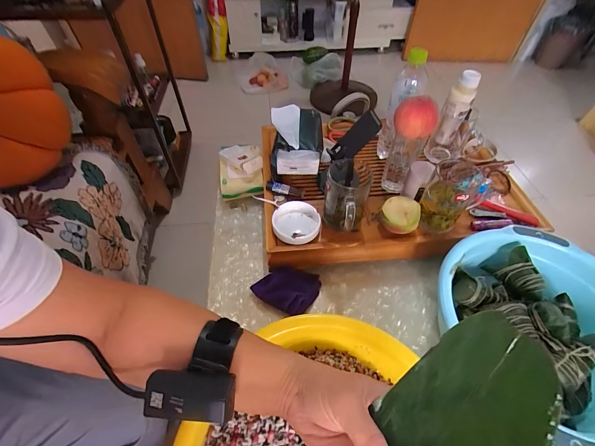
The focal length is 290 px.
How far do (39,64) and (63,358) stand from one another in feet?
2.602

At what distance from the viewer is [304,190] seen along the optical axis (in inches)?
24.52

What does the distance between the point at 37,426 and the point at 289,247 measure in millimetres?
397

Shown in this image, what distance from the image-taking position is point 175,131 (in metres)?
1.407

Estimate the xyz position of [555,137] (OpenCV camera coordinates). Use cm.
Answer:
(157.3, -52.0, 175.5)

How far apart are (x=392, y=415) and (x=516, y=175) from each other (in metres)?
2.142

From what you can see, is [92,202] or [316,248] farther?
[92,202]

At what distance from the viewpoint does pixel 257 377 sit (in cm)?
26.0

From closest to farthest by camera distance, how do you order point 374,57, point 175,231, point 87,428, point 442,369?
1. point 442,369
2. point 87,428
3. point 175,231
4. point 374,57

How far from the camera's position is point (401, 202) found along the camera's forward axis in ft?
1.724

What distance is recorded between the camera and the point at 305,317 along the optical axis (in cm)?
38.9

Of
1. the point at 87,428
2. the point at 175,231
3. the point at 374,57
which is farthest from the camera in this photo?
the point at 374,57

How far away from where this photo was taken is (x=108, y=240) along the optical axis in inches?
28.97

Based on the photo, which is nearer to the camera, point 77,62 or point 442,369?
point 442,369

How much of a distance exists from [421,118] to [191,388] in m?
0.482

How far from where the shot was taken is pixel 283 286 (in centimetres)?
51.5

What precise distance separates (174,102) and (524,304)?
1.509 meters

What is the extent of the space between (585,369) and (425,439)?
333mm

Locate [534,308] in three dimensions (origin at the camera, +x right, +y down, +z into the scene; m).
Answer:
(0.348, 0.126, 0.423)

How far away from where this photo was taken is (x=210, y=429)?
1.107 feet

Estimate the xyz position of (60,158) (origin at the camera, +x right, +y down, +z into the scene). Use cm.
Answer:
(-63.5, -17.4, 76.8)

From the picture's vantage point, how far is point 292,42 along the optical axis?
2.057 m
